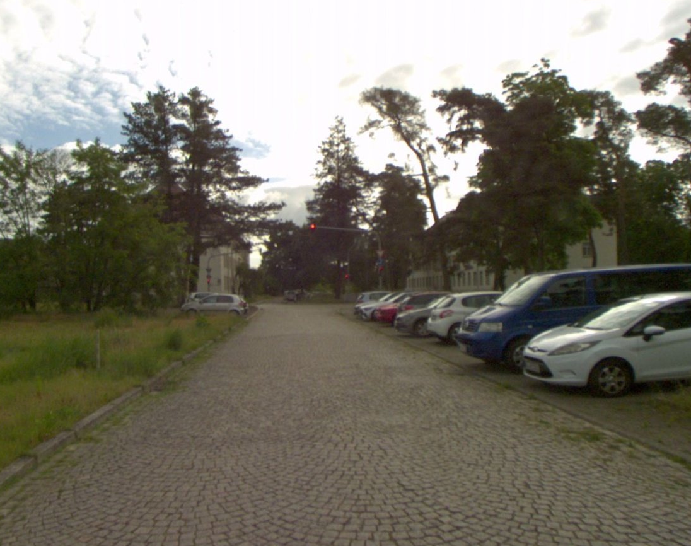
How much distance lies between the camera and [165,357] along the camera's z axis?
1275 centimetres

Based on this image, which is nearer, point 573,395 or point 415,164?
point 573,395

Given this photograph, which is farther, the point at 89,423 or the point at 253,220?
the point at 253,220

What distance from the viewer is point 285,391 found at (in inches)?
362

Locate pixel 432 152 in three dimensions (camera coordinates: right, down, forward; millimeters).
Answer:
(7472, -10825, 53632)

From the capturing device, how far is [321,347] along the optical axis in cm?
1572

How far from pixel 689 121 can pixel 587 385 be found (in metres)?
56.1

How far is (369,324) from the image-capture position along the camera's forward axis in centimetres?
2623

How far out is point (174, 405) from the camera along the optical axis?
8.64 meters

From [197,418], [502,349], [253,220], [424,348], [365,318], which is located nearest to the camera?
[197,418]

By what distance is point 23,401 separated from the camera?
7884 mm

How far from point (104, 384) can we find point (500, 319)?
727 centimetres

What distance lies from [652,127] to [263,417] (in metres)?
63.5

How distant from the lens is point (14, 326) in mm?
24089

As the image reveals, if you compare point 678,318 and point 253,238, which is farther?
point 253,238

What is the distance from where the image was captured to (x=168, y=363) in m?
12.1

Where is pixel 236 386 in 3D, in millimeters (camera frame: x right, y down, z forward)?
(-2072, 2093, 10310)

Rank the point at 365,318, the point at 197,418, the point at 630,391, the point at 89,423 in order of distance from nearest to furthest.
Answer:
the point at 89,423, the point at 197,418, the point at 630,391, the point at 365,318

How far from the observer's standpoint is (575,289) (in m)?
12.5

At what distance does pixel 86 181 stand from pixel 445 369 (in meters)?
24.5

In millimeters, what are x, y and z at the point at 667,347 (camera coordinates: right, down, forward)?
(4513, 1082, 8740)

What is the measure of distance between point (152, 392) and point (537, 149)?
1160 inches

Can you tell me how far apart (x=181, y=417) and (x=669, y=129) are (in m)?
59.7
